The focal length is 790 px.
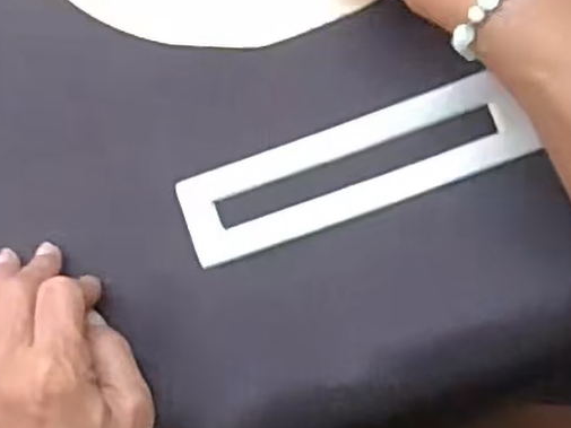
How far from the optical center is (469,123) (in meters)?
0.357

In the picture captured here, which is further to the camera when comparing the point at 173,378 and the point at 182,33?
the point at 182,33

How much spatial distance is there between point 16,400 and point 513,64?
0.748 feet

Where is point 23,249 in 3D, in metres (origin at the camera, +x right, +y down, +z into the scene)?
(-0.121, 0.016, 0.361)

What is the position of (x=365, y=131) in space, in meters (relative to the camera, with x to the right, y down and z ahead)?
(0.037, -0.038, 0.362)

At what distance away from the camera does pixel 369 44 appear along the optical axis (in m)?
0.365

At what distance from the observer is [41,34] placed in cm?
37.9

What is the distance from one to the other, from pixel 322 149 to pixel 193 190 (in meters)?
0.062

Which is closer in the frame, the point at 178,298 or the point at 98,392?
the point at 98,392

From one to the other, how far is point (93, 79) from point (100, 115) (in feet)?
0.060

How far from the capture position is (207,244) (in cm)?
35.3

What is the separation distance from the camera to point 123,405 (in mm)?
313

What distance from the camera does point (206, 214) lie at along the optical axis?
355 millimetres

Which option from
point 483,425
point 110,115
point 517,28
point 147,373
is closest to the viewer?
point 517,28

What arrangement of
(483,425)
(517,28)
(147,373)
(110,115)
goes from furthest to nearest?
(483,425) > (110,115) > (147,373) > (517,28)

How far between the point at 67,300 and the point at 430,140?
0.174 meters

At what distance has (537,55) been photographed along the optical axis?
0.298 meters

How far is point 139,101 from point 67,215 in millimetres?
64

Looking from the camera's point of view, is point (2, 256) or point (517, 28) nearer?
point (517, 28)

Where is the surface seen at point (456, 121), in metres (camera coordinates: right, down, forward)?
(0.077, -0.042, 0.358)

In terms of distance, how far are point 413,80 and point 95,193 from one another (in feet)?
0.514

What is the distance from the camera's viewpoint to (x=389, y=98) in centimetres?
36.2

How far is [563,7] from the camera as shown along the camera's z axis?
29.6 centimetres
